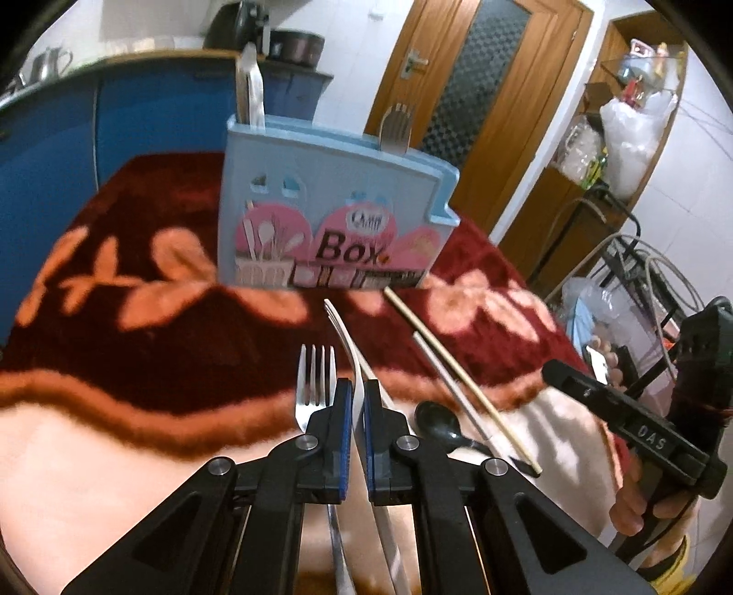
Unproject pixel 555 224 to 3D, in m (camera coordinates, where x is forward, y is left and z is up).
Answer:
(0.546, -0.476, 0.218)

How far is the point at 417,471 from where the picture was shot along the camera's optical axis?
0.224ft

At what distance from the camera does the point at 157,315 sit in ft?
0.493

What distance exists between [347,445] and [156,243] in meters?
0.236

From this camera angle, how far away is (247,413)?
13.4 cm

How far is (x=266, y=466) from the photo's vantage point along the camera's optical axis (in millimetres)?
68

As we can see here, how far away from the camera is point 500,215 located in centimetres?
137.3

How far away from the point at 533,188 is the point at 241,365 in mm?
1503

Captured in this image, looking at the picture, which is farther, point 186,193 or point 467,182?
point 467,182

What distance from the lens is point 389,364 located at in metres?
0.184

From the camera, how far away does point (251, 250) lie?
0.178 m

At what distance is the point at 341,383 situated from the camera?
0.115 meters

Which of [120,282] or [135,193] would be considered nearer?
[120,282]

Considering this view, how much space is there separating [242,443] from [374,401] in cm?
7.5

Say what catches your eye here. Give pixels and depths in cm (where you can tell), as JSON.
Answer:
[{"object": "black spoon", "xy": [435, 419], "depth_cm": 15.5}, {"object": "wooden chopstick", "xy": [468, 378], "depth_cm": 19.0}, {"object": "light blue utensil box", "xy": [330, 192], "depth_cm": 16.3}, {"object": "metal fork", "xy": [315, 380], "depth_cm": 15.6}, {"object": "wire rack", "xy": [642, 275]}, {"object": "white plastic fork", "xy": [341, 325], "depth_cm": 18.7}]

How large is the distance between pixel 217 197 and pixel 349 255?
0.601ft

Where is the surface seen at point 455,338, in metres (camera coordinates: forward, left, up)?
(0.222, -0.077, -0.020)
